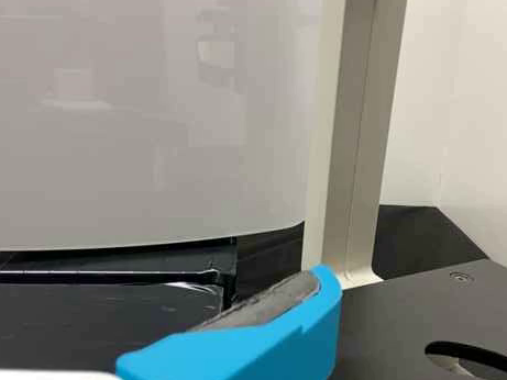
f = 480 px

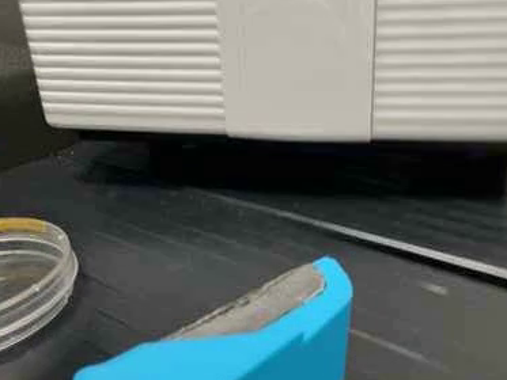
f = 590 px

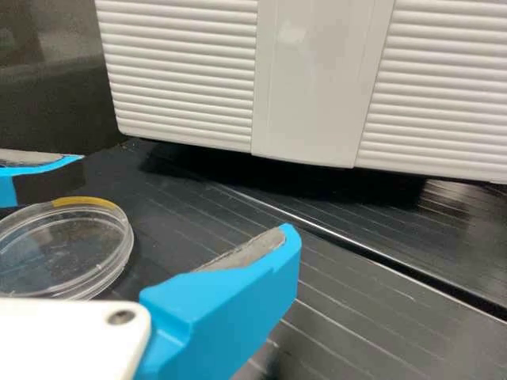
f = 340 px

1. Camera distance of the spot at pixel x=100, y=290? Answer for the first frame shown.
11.6 inches
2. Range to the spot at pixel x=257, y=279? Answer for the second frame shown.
10.9 inches
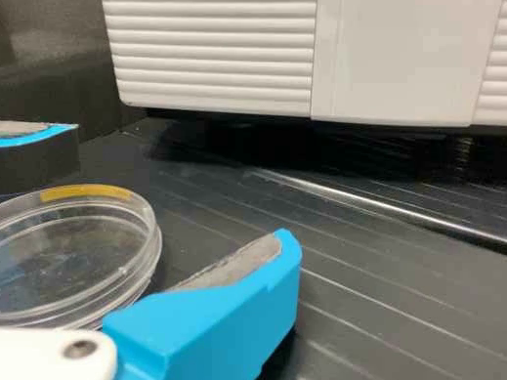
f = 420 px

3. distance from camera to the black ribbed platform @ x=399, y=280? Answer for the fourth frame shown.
7.3 inches
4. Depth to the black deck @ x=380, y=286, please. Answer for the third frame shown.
8.9 inches
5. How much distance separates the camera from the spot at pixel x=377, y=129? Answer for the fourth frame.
9.6 inches
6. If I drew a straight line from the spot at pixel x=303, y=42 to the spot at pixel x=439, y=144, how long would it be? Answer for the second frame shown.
3.7 inches
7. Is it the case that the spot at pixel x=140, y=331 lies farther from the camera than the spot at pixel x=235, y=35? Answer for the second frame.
nope
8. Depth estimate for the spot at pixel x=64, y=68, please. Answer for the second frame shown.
14.1 inches
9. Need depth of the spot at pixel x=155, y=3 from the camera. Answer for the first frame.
12.1 inches
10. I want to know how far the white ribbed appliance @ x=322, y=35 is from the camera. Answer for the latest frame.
8.7 inches
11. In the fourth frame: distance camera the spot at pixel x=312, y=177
10.4 inches
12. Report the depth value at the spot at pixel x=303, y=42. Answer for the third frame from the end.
12.4 inches
